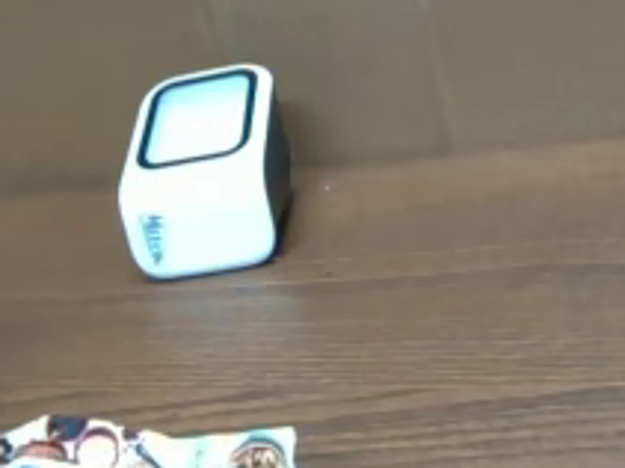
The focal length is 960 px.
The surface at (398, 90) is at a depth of 63.7 centimetres.
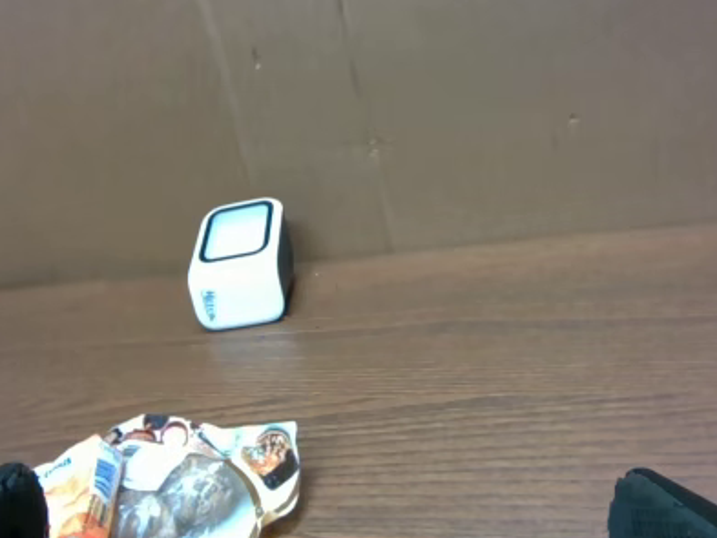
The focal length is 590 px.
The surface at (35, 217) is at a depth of 78.3 centimetres.
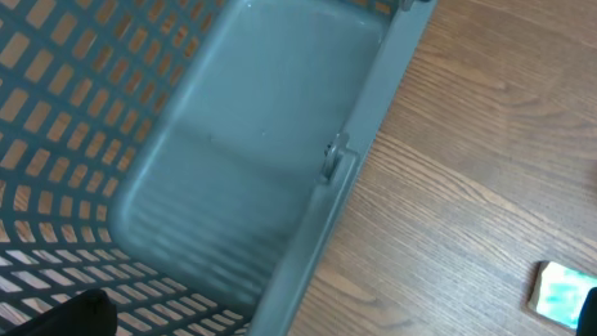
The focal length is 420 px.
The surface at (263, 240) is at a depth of 44.4 centimetres.
